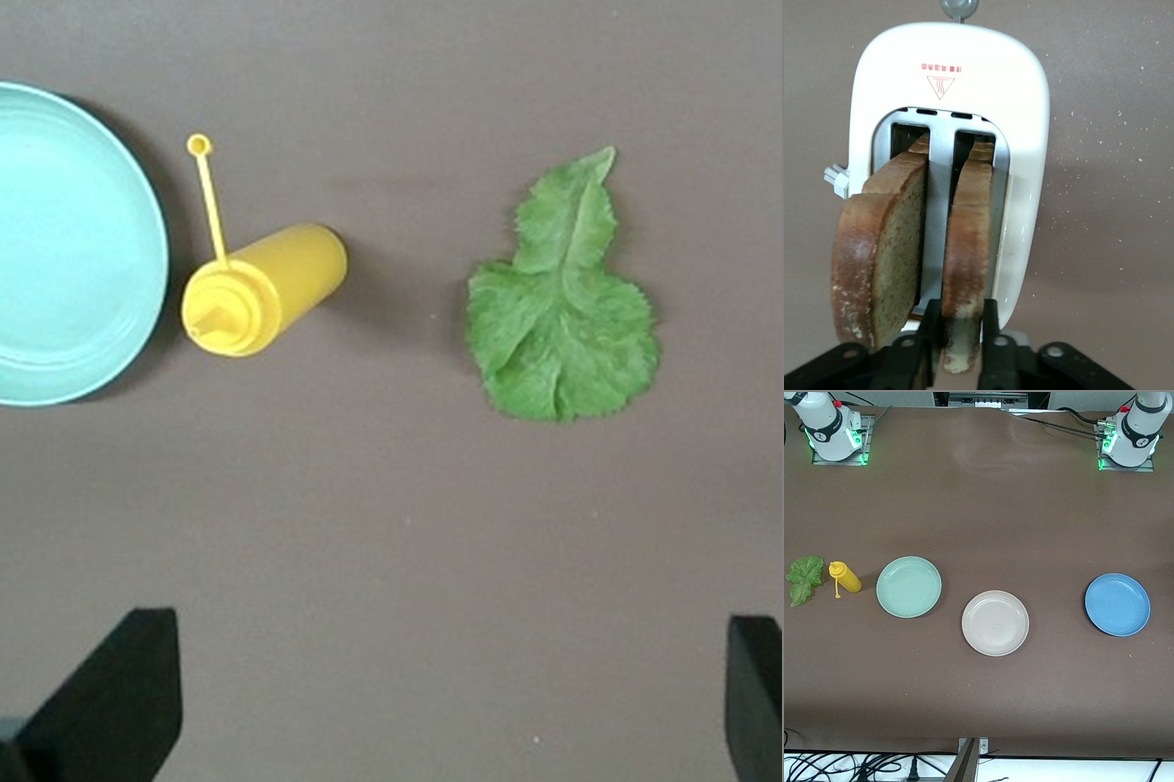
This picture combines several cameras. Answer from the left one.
How far does the camera sit from the yellow squeeze bottle near (268,290)? Depth: 44.0 cm.
vertical distance from gripper axis to the yellow squeeze bottle near (268,290) (tool frame)? 3.1 cm up relative to the gripper axis.
vertical distance from gripper axis to the lettuce leaf near (564,306) (tool frame)? Jog 0.8 cm up.
How far ahead of the fingertips is the lettuce leaf near (564,306), measured along the gripper's pointing direction? Something like 40.3 cm.
Give me the side offset to the yellow squeeze bottle near (268,290), measured from the fingertips. Close to 10.7 cm to the left.
Quick one: lateral offset from the jaws to the lettuce leaf near (564,306)? It's 3.9 cm to the right.
